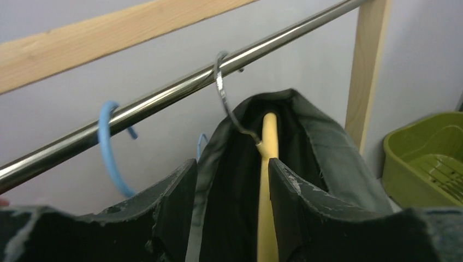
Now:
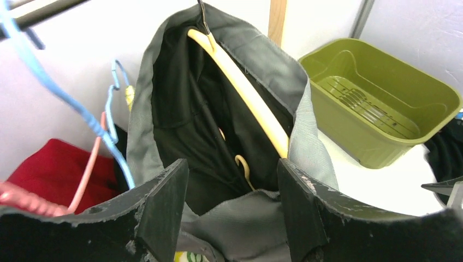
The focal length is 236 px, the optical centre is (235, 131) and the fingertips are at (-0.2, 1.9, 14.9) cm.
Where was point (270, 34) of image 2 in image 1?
[348, 120]
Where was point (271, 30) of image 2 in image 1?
[349, 116]
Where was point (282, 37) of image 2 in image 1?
[364, 123]
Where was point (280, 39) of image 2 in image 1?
[362, 125]
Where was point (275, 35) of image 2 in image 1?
[356, 121]
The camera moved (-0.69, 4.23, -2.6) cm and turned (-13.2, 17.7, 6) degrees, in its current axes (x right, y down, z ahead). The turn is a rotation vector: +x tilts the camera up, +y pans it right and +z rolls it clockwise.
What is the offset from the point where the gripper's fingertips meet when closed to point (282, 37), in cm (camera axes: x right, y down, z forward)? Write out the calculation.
Match in image 1: (364, 123)
Lens distortion: small
Corrected for the turn = (364, 123) rotated by (13.2, -17.7, -6) degrees = (279, 62)
Parallax in y = 62 - 37 = 25 px
Pixels from centre = 62 - 131 = -69 px
Depth = (focal length * move down - pixels from centre * move ahead) / parallax = (236 * 4.23 - (-69) * (-2.6)) / 25 = (998.28 - 179.4) / 25 = 818.88 / 25 = 32.8 cm
Right of the camera = (x - centre x) * depth / focal length = (282 - 235) * 32.8 / 236 = 6.5 cm
Down from the camera = (y - centre y) * depth / focal length = (37 - 131) * 32.8 / 236 = -13.1 cm
Offset = (right, down, depth) - fingertips = (6.5, -13.1, 32.8) - (-0.2, 1.9, 14.9) = (6.7, -15.0, 17.9) cm
Would the fingertips close on that exact spot? no
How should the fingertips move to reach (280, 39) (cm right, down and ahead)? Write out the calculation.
Match in image 1: (362, 125)
Lens distortion: small
Corrected for the turn = (362, 125) rotated by (13.2, -17.7, -6) degrees = (278, 64)
Parallax in y = 64 - 39 = 25 px
Pixels from centre = 64 - 131 = -67 px
Depth = (focal length * move down - pixels from centre * move ahead) / parallax = (236 * 4.23 - (-67) * (-2.6)) / 25 = (998.28 - 174.2) / 25 = 824.08 / 25 = 33.0 cm
Right of the camera: about 6.4 cm
Down from the camera: about -13.0 cm
Offset = (right, down, depth) - fingertips = (6.4, -13.0, 33.0) - (-0.2, 1.9, 14.9) = (6.6, -14.9, 18.1) cm
Would the fingertips close on that exact spot? no
